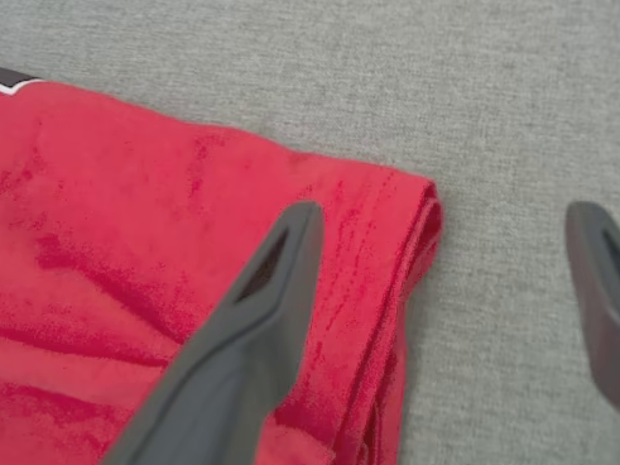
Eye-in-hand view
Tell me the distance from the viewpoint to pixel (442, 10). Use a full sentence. In camera coordinates, pixel (442, 10) has a depth of 20.0 cm.
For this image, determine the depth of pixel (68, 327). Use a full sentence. From where the picture was taken, pixel (68, 327) is about 19.9 cm away.
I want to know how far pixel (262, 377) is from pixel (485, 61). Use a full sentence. The real-world distance between pixel (262, 377) and pixel (485, 61) is approximately 14.2 cm.
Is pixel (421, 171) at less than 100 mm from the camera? No
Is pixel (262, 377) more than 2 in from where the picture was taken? Yes
